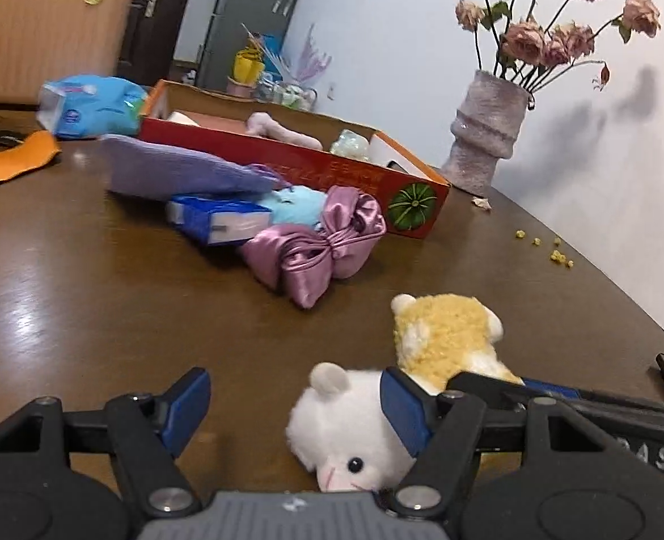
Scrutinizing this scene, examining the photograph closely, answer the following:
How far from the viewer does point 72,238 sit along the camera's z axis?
266 millimetres

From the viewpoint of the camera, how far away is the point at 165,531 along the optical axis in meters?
0.049

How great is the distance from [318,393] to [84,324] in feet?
0.450

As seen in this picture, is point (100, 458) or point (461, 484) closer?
point (461, 484)

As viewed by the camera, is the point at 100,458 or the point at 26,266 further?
the point at 26,266

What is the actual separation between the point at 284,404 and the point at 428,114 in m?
1.299

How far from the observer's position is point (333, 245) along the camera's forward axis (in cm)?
32.2

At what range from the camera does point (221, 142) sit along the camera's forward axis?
1.175 feet

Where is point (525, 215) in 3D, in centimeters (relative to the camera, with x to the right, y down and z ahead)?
(42.6, -11.9, 85.8)

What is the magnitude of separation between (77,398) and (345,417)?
0.408 feet

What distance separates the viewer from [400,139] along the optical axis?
1.457 meters

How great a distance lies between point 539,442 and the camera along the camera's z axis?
7.5 centimetres

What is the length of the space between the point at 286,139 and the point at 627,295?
0.679 m

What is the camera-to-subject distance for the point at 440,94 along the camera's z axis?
127.5 cm

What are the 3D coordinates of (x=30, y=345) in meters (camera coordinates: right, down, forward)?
(-0.157, 0.040, 0.178)

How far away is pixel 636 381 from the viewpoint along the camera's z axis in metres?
0.379

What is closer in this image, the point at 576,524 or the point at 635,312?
the point at 576,524
